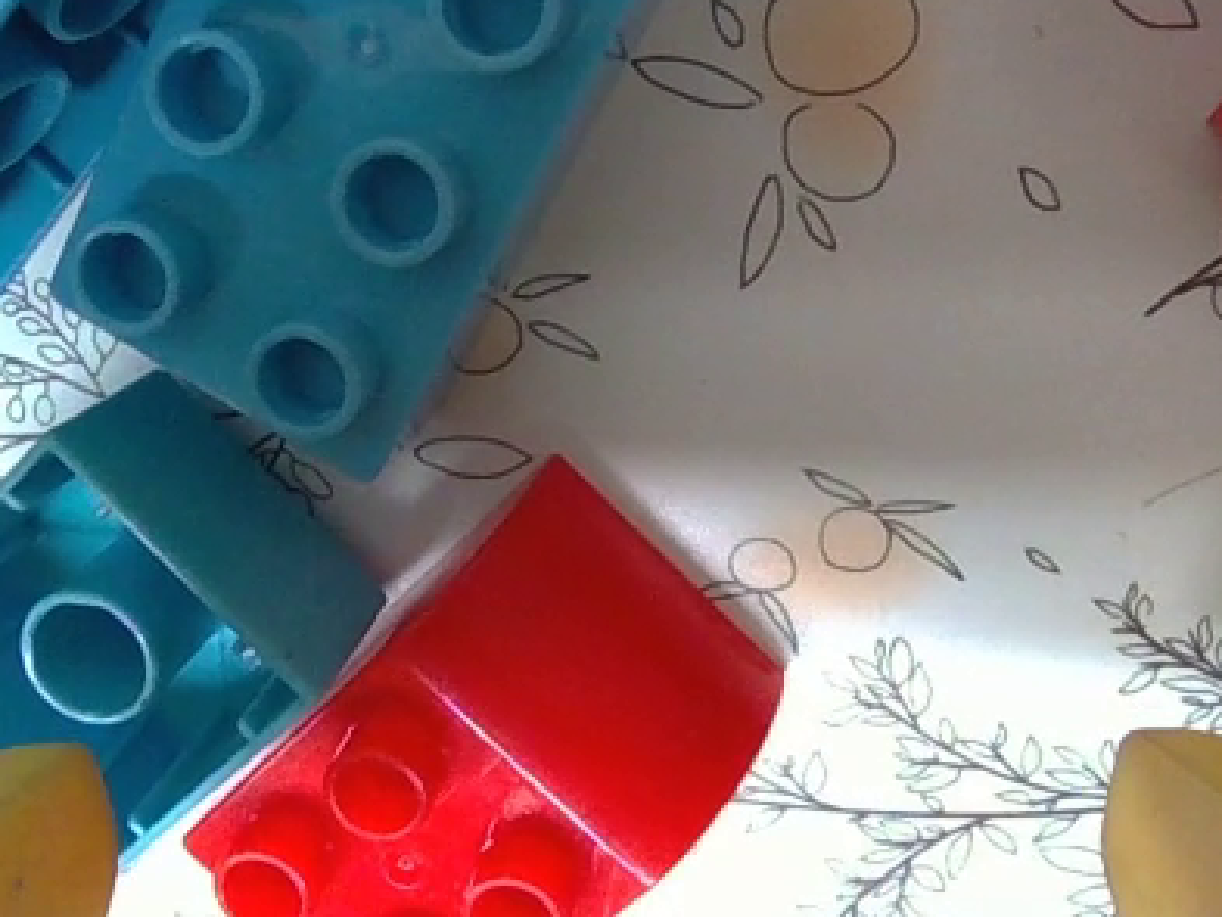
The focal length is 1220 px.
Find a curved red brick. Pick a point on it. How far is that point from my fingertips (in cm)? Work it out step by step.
Where the fingertips would meet: pixel (609, 794), depth ≈ 9.3 cm
Curved red brick: pixel (474, 815), depth ≈ 10.7 cm
Ahead = object depth − fingertip depth = 10.7 − 9.3 = 1.4 cm
Right of the fingertips ≈ -1.2 cm
Down from the fingertips ≈ 0.7 cm
Distance = √(ahead² + right² + down²) = √(1.4² + (-1.2)² + 0.7²) = 2.0 cm
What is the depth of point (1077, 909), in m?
0.120
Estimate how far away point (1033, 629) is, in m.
0.113
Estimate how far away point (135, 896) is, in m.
0.140
